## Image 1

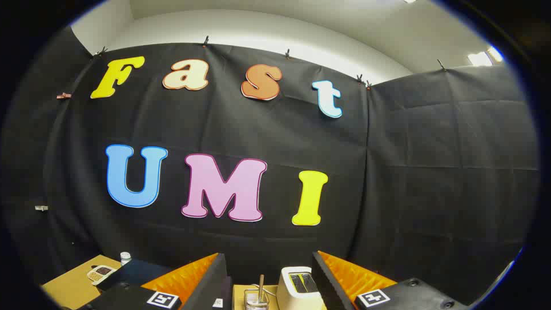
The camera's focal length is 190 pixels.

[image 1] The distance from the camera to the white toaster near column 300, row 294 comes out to 14.4 in.
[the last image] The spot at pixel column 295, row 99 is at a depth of 37.8 in.
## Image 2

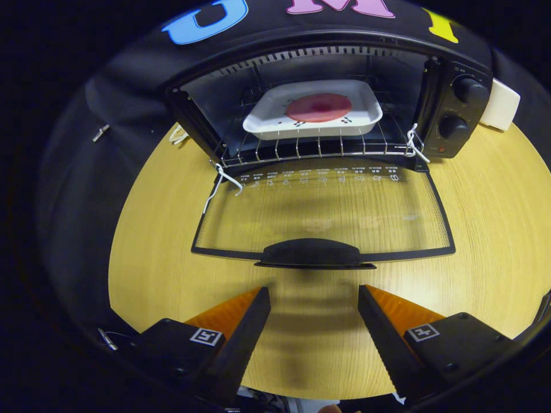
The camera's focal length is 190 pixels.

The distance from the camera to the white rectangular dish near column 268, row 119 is 7.7 in.
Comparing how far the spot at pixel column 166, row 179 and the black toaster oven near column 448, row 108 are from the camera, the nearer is the black toaster oven near column 448, row 108.
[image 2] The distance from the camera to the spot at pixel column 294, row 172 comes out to 10.2 in.
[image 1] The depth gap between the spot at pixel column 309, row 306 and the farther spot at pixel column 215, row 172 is 16.9 in.
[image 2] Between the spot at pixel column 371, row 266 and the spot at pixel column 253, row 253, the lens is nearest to the spot at pixel column 371, row 266.
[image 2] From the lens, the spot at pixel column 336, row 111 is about 6.8 in away.
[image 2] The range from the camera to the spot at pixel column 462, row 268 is 4.9 in.
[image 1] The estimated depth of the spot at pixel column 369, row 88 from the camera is 44.7 in.
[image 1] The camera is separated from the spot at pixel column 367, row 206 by 36.3 in.
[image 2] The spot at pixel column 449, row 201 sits 6.6 in from the camera.
